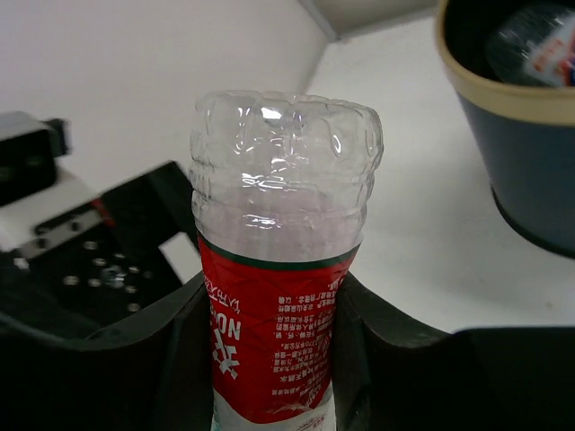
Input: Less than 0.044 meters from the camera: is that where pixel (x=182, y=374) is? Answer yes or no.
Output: No
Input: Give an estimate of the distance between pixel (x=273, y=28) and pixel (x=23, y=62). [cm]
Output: 46.9
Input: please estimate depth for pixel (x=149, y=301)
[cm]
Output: 23.1
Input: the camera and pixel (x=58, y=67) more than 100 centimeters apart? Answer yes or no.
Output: No
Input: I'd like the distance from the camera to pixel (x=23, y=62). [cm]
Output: 48.4
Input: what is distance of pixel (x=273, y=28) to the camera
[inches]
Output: 29.7
